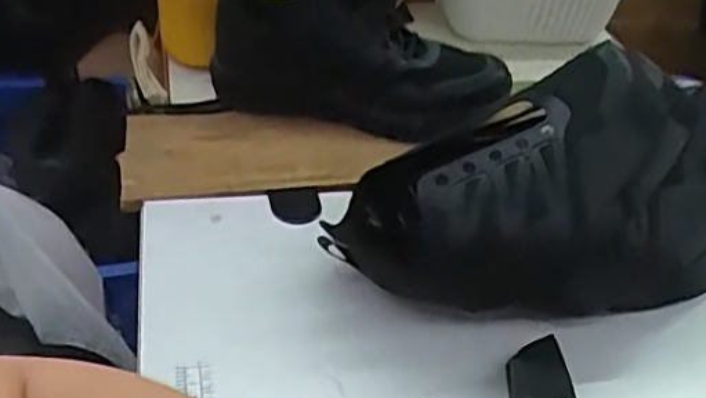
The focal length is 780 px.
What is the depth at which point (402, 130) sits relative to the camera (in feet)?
2.23

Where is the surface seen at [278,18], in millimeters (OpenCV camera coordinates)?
(-64, -153, 660)

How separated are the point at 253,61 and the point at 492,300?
296 mm

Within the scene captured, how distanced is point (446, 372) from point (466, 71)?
28.5 centimetres

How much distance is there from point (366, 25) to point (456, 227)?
0.29 meters

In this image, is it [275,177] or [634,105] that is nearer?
[634,105]

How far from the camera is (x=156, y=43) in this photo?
2.869 ft

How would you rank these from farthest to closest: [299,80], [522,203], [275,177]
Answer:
[299,80] → [275,177] → [522,203]

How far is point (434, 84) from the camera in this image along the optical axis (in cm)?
66.1

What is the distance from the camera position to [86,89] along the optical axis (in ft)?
3.10

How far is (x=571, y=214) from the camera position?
47.6 centimetres

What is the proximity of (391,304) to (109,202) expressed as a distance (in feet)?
1.20

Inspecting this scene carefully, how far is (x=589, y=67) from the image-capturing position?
0.53 m

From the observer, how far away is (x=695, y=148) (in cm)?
52.6

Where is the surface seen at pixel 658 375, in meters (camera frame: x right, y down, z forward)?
(0.198, 0.114, 0.511)

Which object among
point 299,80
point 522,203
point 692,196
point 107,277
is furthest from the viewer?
point 107,277

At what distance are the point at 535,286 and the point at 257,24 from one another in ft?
1.04

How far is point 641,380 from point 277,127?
355 mm

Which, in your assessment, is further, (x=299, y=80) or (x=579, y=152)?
(x=299, y=80)

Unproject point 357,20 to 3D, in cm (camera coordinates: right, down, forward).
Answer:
(0.4, -16.0, 69.4)

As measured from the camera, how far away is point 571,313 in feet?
1.68

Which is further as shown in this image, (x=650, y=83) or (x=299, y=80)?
(x=299, y=80)

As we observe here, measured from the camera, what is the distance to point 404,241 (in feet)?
1.59
